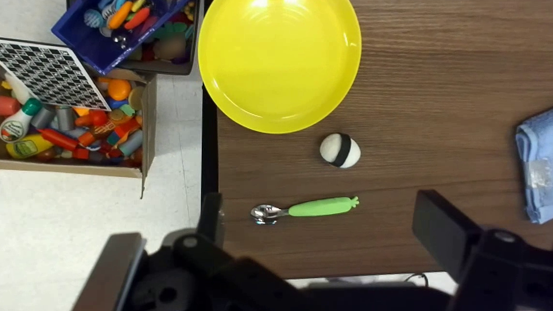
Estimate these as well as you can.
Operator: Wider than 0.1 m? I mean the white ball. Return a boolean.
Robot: False
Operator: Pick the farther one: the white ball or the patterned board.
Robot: The patterned board.
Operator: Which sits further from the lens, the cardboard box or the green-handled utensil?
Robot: The cardboard box.
